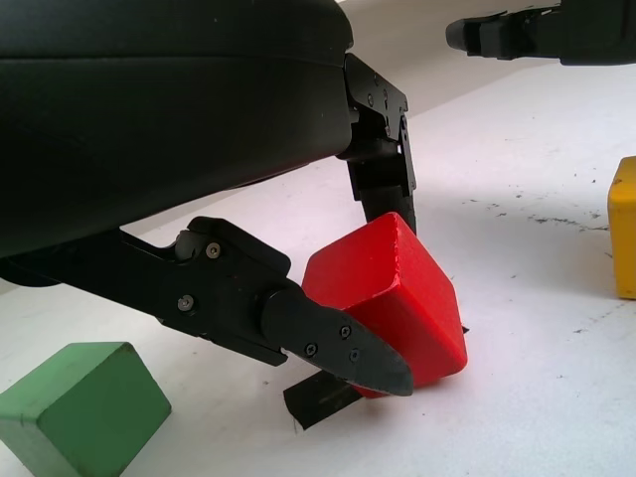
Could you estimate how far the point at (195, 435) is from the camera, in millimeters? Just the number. 167
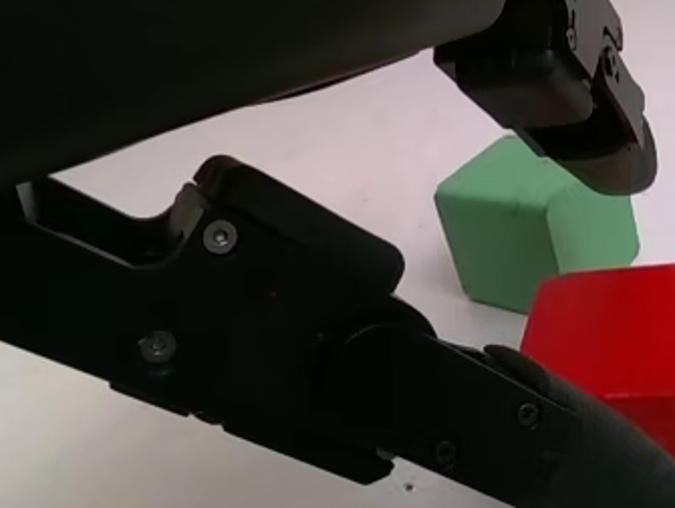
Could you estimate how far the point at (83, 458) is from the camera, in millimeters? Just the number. 295
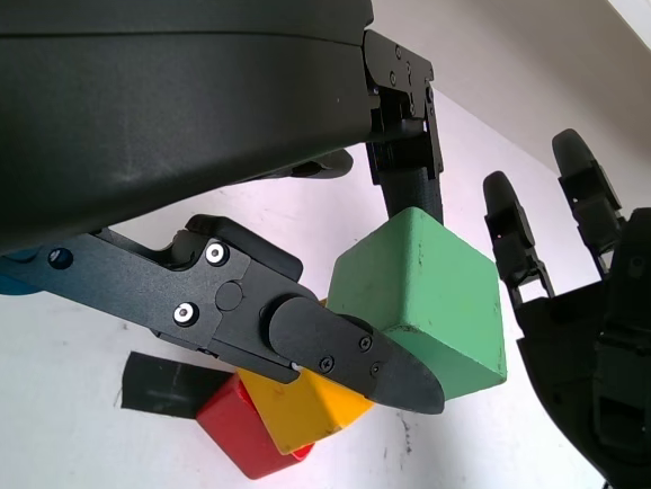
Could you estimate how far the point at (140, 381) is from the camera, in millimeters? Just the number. 217
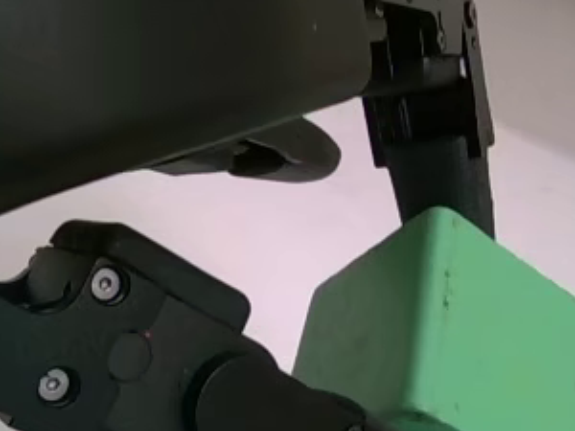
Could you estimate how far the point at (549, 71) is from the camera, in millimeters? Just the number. 541
